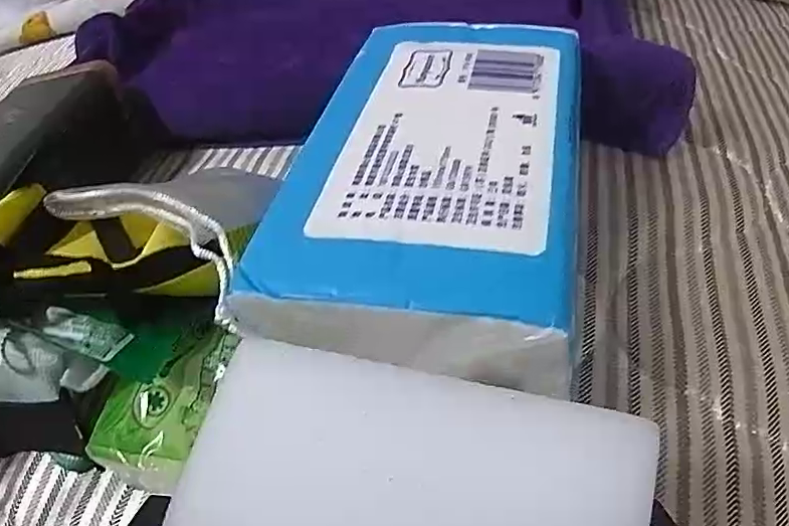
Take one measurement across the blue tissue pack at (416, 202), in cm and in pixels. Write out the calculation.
Actual span ~ 8.6 cm
Endpoints: (276, 193), (577, 214)
Span in pixels = sqrt((577 - 276)**2 + (214 - 193)**2) = 302 px
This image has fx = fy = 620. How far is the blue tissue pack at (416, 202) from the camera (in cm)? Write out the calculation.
Distance = focal length * actual span / span in pixels = 620 * 8.6 / 302 = 17.7 cm
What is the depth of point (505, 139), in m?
0.178
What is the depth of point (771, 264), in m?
0.214
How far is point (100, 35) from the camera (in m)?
0.365
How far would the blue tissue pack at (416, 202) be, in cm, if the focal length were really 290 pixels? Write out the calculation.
Distance = focal length * actual span / span in pixels = 290 * 8.6 / 302 = 8.3 cm
